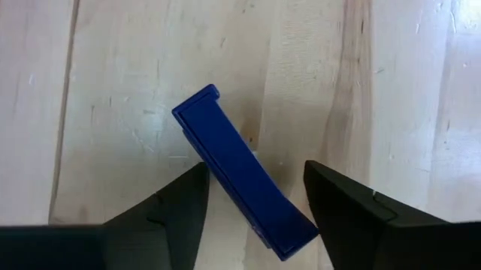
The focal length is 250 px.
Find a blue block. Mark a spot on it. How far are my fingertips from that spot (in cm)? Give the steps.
Where the fingertips would meet: pixel (263, 176), depth ≈ 10.9 cm
Blue block: pixel (284, 229), depth ≈ 8.7 cm
Ahead = object depth - fingertip depth = 8.7 - 10.9 = -2.2 cm
Right of the fingertips ≈ 0.5 cm
Down from the fingertips ≈ 1.5 cm
Straight-line distance = √(ahead² + right² + down²) = √((-2.2)² + 0.5² + 1.5²) = 2.7 cm
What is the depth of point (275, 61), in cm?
11.8
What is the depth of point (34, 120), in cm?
10.7
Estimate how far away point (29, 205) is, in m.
0.107
